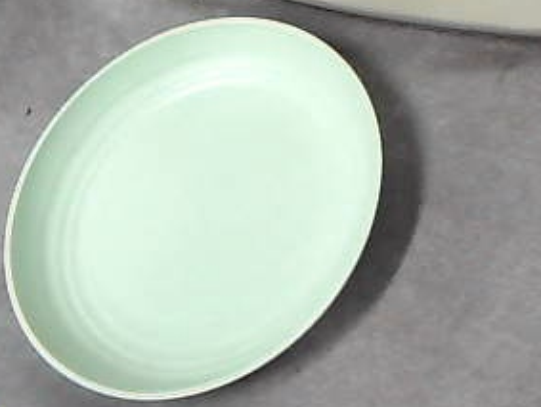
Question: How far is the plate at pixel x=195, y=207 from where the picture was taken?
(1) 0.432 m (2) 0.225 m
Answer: 1

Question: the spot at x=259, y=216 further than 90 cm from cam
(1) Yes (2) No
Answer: 2

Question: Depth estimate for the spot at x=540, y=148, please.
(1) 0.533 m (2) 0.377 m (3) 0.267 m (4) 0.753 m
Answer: 2

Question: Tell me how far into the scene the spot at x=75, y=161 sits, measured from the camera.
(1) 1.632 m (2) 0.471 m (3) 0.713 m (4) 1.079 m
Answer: 2

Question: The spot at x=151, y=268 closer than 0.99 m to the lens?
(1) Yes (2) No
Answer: 1

